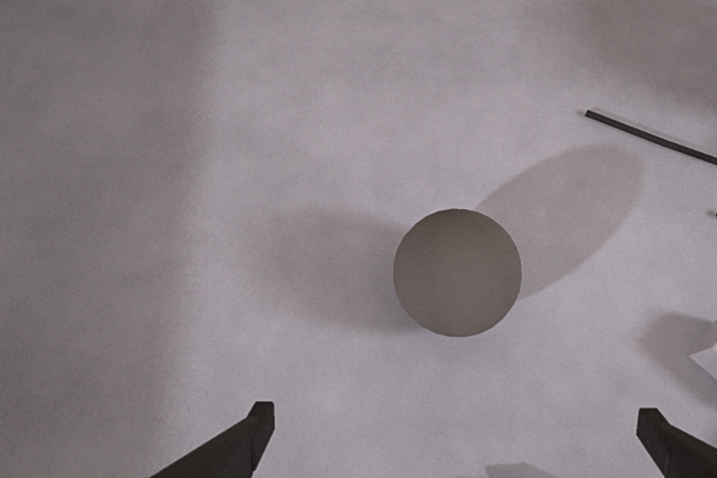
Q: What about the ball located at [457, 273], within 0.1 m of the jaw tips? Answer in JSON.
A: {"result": true}
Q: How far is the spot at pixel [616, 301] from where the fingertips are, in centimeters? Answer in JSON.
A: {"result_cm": 16}
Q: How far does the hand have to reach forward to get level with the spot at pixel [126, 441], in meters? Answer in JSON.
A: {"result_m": 0.08}
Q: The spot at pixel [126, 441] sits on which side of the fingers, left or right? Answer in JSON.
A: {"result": "left"}
